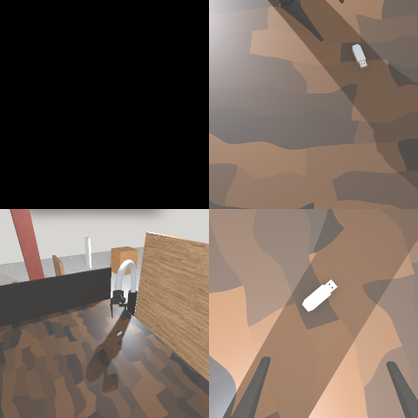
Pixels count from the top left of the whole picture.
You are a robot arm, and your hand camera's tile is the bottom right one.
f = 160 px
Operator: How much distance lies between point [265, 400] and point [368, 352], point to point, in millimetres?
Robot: ~139 millimetres.
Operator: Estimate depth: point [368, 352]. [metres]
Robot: ~0.202 metres.
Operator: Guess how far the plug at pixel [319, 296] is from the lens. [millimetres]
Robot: ~194 millimetres.
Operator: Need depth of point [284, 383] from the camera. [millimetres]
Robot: ~198 millimetres.
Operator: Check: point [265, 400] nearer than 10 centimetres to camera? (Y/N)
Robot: N.
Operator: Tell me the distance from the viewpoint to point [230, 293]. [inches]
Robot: ~7.8 inches.
